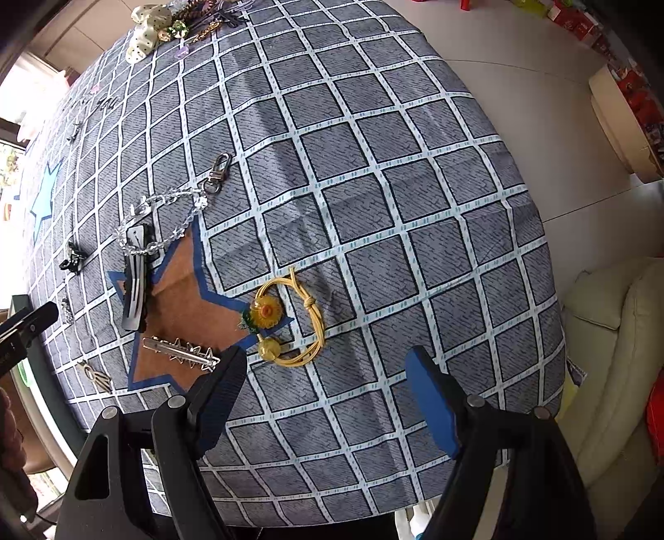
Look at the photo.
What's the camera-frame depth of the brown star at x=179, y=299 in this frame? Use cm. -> Around 15.5 cm
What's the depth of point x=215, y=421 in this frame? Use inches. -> Around 2.9 in
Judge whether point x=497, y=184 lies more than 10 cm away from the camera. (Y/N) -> Y
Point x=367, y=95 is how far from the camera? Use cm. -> Around 14.5 cm
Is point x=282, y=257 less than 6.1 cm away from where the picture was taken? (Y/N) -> N
